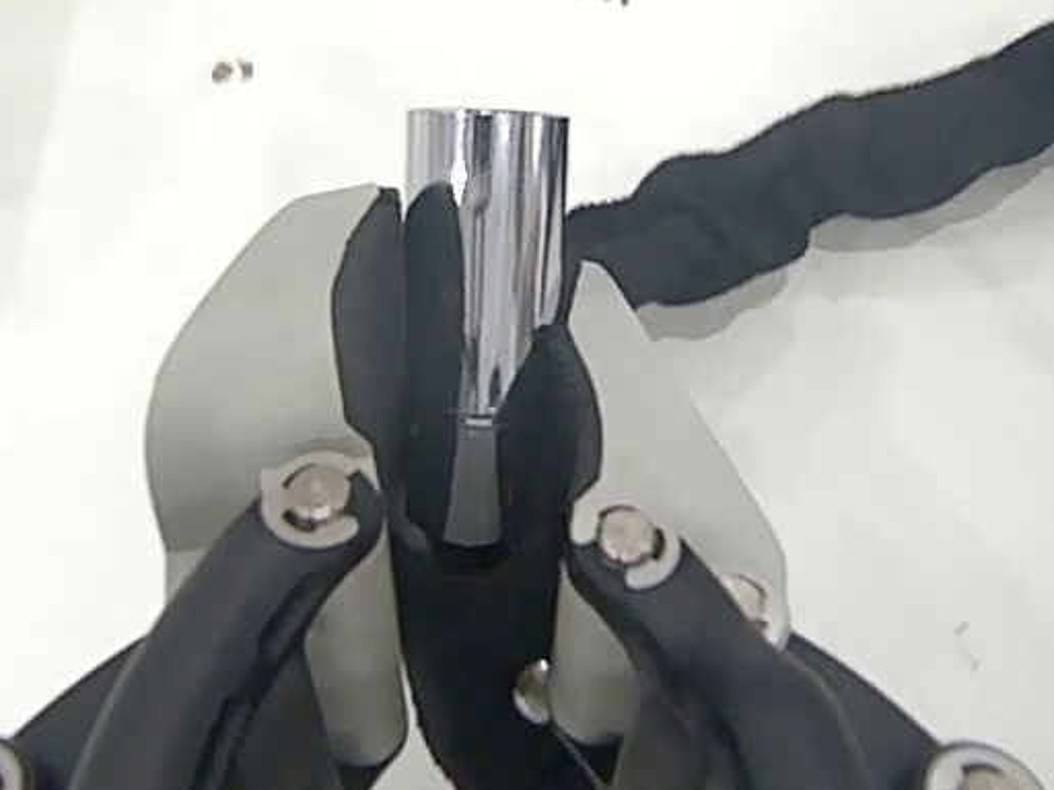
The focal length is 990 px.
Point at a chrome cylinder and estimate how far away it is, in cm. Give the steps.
Pixel: (482, 173)
Opposite edges: (474, 546), (487, 112)
Span in the image = sqrt((487 - 474)^2 + (546 - 112)^2) = 434 px
Actual span: about 5.1 cm
Depth = focal length * actual span / span in the image = 990 * 5.1 / 434 = 11.6 cm
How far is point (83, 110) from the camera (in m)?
0.210
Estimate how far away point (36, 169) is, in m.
0.205
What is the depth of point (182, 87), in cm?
21.0
